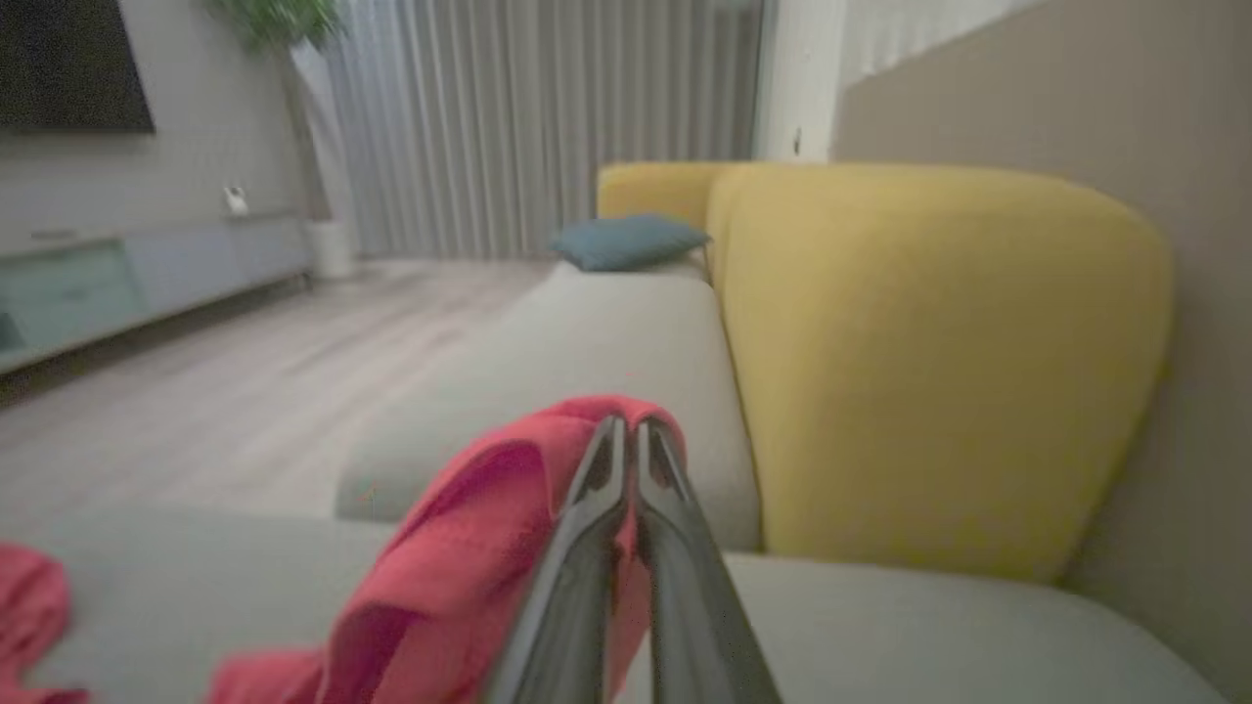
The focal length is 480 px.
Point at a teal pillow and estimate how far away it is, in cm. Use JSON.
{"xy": [628, 242], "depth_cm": 162.6}
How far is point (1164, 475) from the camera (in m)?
0.414
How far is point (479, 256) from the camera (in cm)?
376.9
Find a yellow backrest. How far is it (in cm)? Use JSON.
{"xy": [945, 294], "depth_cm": 39.4}
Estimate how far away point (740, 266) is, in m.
1.074
